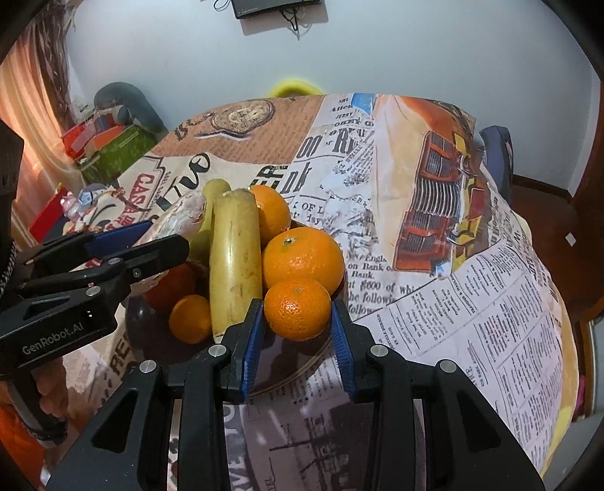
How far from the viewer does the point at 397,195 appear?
229 mm

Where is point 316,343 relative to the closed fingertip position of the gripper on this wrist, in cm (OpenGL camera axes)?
(1.3, -2.4, -1.5)

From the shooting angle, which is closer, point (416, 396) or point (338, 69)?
point (416, 396)

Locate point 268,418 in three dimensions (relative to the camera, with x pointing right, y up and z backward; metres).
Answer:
(-0.018, -0.110, -0.123)

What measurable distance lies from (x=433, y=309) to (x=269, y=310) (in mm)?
125

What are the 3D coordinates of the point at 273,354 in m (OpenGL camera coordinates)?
(-0.015, -0.071, -0.148)

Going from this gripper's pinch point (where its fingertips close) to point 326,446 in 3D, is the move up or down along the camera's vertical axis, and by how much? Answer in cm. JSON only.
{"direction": "down", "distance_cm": 8.7}

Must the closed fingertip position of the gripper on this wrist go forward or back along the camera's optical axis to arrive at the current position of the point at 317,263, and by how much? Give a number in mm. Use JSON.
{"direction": "forward", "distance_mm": 25}

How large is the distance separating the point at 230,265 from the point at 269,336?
6.0 centimetres

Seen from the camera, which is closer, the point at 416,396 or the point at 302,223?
the point at 416,396

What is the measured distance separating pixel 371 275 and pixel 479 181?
0.710 feet

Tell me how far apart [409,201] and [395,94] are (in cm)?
103.0

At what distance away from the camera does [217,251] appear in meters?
0.15

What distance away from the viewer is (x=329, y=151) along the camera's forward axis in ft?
0.98

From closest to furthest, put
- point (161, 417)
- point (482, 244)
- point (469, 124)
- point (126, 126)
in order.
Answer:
point (161, 417), point (482, 244), point (469, 124), point (126, 126)

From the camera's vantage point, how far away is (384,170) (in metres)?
0.25

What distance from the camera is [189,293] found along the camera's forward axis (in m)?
0.16

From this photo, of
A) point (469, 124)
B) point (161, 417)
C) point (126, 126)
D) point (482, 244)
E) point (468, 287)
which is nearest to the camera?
point (161, 417)

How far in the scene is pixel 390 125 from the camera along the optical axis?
0.961 ft

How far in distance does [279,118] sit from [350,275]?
34.6 cm

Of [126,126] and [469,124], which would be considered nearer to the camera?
[469,124]

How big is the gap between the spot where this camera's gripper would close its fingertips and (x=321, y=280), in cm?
3.4

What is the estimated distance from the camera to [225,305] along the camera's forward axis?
13.7 cm

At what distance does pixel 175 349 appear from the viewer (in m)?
0.15

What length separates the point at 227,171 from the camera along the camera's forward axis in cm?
33.2

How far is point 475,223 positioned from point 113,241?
32.7cm

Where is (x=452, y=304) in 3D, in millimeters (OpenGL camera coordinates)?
(122, -42, -148)
